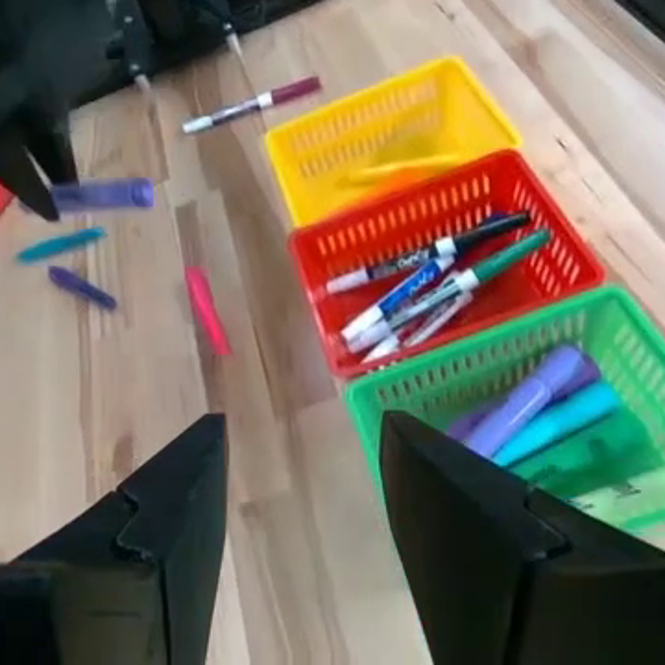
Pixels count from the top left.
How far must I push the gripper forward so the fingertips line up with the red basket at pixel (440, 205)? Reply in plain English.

0.299 m more.

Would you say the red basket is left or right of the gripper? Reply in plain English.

Right!

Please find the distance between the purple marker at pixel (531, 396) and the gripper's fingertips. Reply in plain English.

It's 0.242 m.

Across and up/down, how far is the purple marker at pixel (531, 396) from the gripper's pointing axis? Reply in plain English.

It's 0.134 m to the right and 0.085 m down in the gripper's frame.

